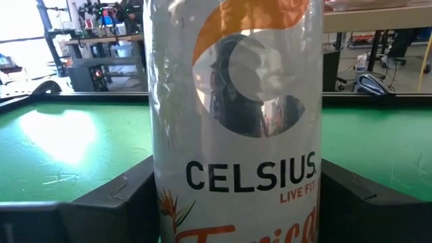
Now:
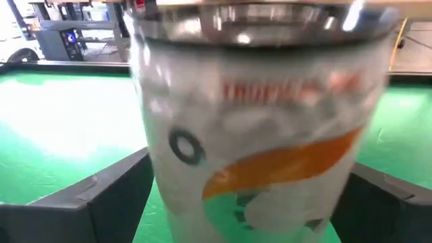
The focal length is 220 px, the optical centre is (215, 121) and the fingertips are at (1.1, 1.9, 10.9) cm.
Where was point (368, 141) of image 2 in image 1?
[406, 172]
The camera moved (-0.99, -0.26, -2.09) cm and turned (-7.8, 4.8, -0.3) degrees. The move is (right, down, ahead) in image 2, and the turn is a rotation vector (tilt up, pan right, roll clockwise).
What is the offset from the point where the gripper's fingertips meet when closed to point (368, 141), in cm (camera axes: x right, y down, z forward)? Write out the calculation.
Match in image 1: (406, 172)
Lens distortion: small
Corrected for the turn = (406, 172) rotated by (7.8, -4.8, 0.3) degrees = (372, 140)
Shift in x = 372 − 368 = 4 px, too small to triangulate
Depth ≈ 24.8 cm
Right of the camera ≈ 17.4 cm
Down from the camera ≈ 2.3 cm
From the fingertips = (right, down, depth) − fingertips = (17.4, 2.3, 24.8) − (1.1, 1.9, 10.9) = (16.3, 0.4, 13.9) cm
Between the fingers? no
